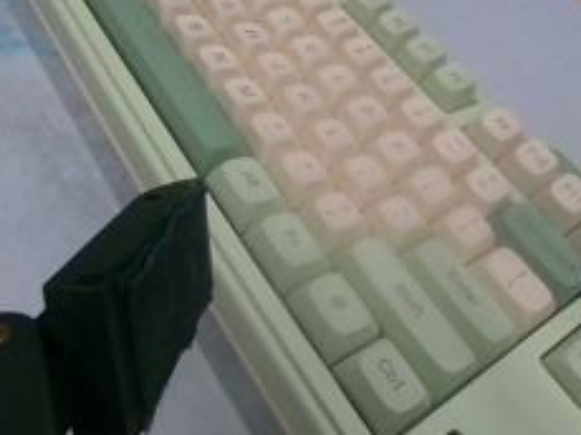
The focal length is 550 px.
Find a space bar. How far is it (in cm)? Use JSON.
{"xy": [190, 115], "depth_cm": 17.8}
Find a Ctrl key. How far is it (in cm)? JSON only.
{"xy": [385, 388], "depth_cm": 13.8}
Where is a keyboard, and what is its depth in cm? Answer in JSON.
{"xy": [455, 388], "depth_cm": 14.9}
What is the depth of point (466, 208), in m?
0.185
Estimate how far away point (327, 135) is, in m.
0.189
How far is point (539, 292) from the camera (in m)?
0.171
